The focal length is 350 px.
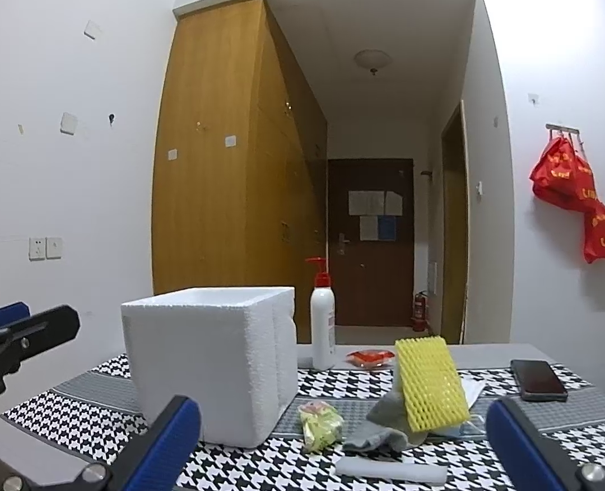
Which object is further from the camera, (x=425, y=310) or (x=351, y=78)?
(x=425, y=310)

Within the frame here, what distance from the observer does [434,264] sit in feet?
11.109

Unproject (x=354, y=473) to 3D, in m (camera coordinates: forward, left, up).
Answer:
(0.268, -0.045, -0.212)

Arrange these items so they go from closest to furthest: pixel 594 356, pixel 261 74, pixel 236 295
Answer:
pixel 236 295 < pixel 594 356 < pixel 261 74

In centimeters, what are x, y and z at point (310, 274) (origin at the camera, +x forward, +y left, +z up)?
(326.9, -7.7, -27.2)

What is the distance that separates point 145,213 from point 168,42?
43.82 inches

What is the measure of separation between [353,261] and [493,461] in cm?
386.5

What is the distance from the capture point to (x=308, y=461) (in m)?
0.300

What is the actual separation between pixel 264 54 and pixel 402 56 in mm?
1295

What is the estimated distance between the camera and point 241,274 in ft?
5.573

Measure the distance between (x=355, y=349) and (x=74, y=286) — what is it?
122.1 centimetres

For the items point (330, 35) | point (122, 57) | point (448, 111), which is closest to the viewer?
point (122, 57)

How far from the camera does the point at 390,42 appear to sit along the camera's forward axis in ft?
7.491

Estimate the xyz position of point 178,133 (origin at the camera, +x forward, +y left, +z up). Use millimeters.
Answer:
(1791, 706, 649)

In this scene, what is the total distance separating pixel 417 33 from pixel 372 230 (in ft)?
7.956

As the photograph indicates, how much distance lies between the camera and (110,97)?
140.2 cm

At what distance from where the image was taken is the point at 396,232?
3988 mm

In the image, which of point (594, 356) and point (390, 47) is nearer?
point (594, 356)

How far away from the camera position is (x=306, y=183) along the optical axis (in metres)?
3.083

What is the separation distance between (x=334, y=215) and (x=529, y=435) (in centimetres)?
412.2

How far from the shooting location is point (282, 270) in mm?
2325

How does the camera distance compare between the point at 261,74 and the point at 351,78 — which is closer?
the point at 261,74

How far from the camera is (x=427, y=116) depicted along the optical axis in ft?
12.283
